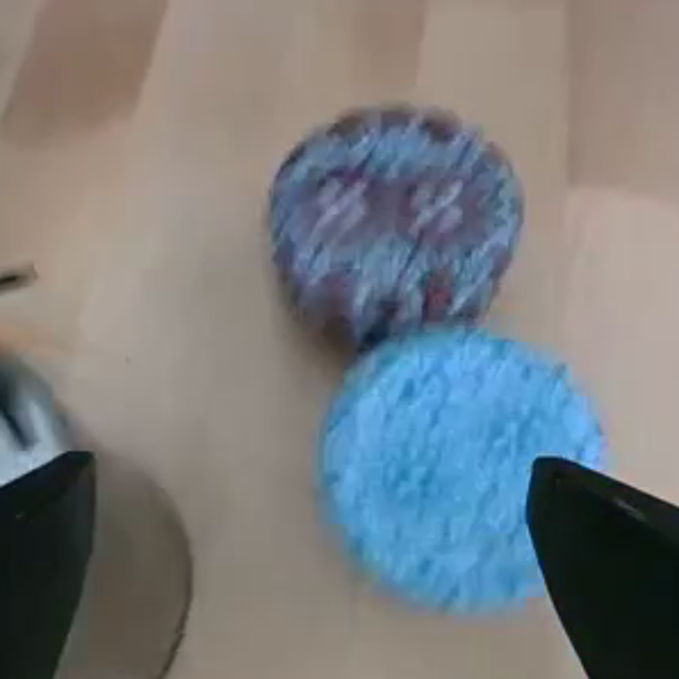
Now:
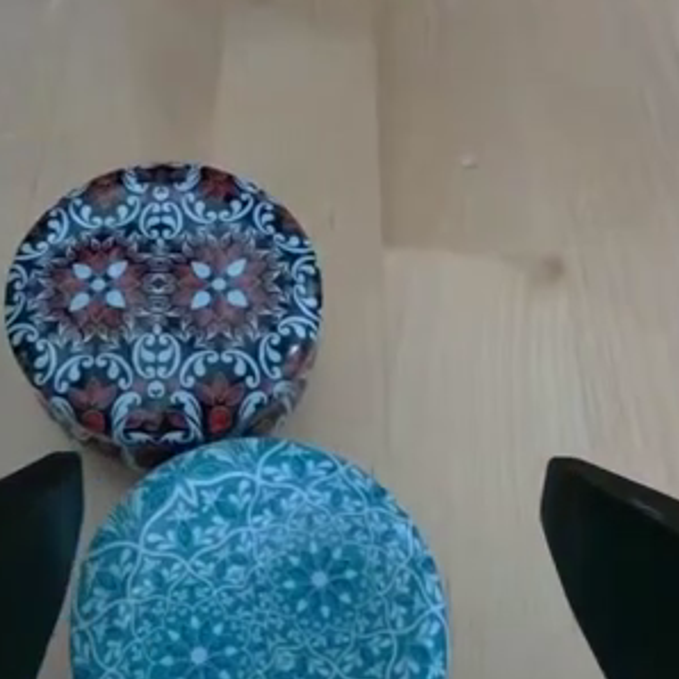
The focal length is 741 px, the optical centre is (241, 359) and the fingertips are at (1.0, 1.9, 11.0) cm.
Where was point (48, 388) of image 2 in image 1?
[305, 275]
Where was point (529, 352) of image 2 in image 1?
out of view
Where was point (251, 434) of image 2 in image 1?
[459, 319]
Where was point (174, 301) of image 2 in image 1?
[405, 215]
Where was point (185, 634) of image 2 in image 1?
[406, 463]
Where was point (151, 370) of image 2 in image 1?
[387, 264]
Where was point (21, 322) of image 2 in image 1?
[285, 224]
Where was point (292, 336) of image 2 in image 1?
[498, 245]
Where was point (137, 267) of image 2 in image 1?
[376, 187]
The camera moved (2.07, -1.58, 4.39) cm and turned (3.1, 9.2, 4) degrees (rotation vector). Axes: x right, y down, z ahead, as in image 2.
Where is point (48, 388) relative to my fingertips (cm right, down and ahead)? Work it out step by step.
Same point in image 1: (305, 275)
Lens distortion: small
Without the rotation = (305, 275) rotated by (-3.1, -9.2, -4) degrees = (181, 315)
Disparity in x = 181 - 48 = 133 px
Pixels from centre = 181 - 241 = -60 px
Depth = (focal length × move right - pixels from centre × move ahead) / disparity = (741 × 2.07 - (-60) × 4.39) / 133 = (1533.87 - (-263.4)) / 133 = 1797.27 / 133 = 13.5 cm
Right of the camera = (x - centre x) × depth / focal length = (48 - 241) × 13.5 / 741 = -3.5 cm
Down from the camera = (y - centre y) × depth / focal length = (388 - 359) × 13.5 / 741 = 0.5 cm
Offset = (right, down, depth) - fingertips = (-3.5, 0.5, 13.5) - (1.0, 1.9, 11.0) = (-4.5, -1.4, 2.5) cm
Would the fingertips close on that exact spot? no
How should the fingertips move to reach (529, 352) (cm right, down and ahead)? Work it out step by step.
Same point in image 1: out of view, so can't triangulate
Depth ≈ 18.0 cm
Right of the camera = (x - centre x) × depth / focal length = (529 - 241) × 18.0 / 741 = 7.0 cm
Down from the camera = (y - centre y) × depth / focal length = (352 - 359) × 18.0 / 741 = -0.2 cm
Offset = (right, down, depth) - fingertips = (7.0, -0.2, 18.0) - (1.0, 1.9, 11.0) = (6.0, -2.1, 7.0) cm
Would the fingertips close on that exact spot? no
